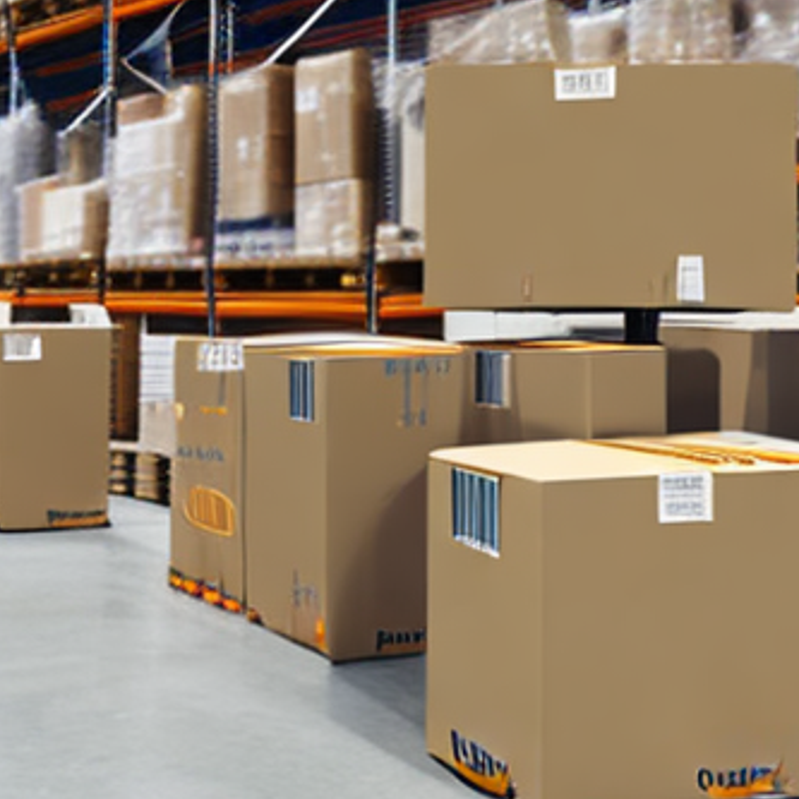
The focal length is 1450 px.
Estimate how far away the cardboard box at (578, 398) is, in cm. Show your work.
Edges: (471, 394), (666, 385)
Physical size ≈ 35.7 cm
Size in the image = √((666 − 471)² + (394 − 385)²) = 195 px
Distance from the camera = focal length × physical size / size in the image = 1450 × 35.7 / 195 = 265.5 cm
